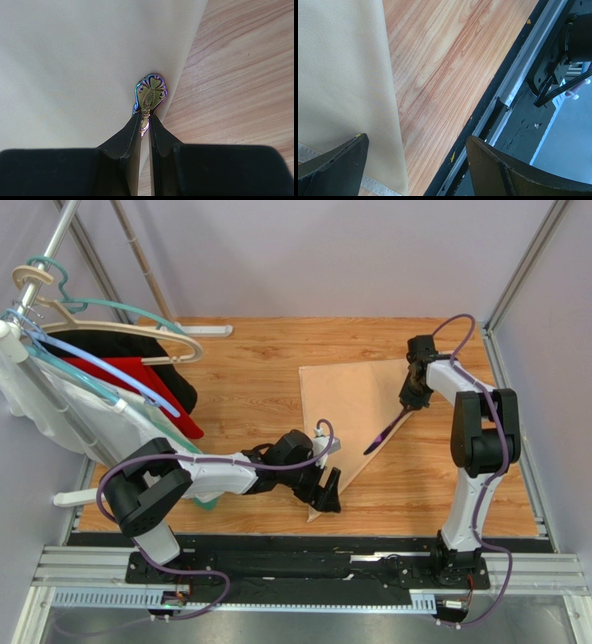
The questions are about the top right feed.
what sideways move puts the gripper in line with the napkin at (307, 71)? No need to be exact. 7 cm to the left
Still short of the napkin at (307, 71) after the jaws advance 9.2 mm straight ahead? yep
